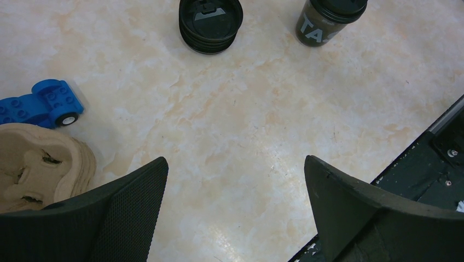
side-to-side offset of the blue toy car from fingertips 9.5 inches to the left
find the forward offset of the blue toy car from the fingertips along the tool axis 5.3 inches
